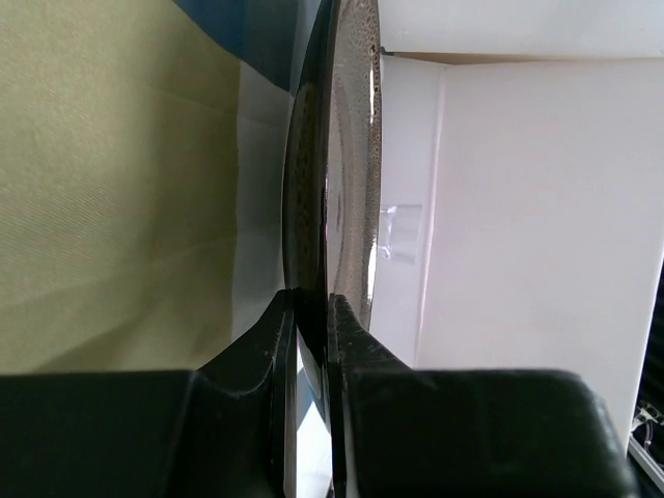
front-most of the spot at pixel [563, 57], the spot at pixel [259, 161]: The spot at pixel [259, 161].
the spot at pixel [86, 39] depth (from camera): 9.0 cm.
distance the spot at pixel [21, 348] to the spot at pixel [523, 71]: 84.0 cm.
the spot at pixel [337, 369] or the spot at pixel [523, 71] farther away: The spot at pixel [523, 71].
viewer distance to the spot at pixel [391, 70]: 77.1 cm.
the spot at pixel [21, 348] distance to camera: 8.3 cm.
